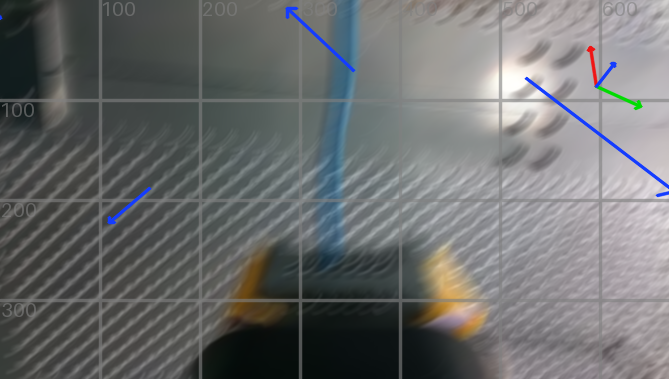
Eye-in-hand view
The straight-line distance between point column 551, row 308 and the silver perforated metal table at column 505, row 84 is 235 millimeters.
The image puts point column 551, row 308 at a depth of 491 millimeters.
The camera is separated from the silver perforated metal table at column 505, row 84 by 421 millimeters.
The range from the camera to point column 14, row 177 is 445 millimeters.
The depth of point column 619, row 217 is 460 millimeters.
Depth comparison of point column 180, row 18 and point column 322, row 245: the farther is point column 322, row 245.
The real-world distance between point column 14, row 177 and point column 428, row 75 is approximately 392 millimeters.
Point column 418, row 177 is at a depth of 447 millimeters.
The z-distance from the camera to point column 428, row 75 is 418 millimeters.
